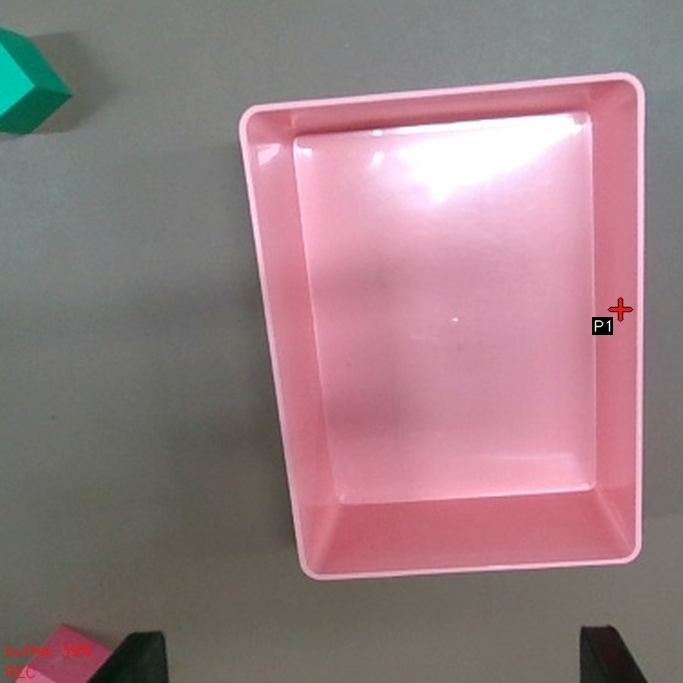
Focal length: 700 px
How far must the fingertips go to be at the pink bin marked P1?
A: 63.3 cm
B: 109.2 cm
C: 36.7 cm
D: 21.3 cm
C
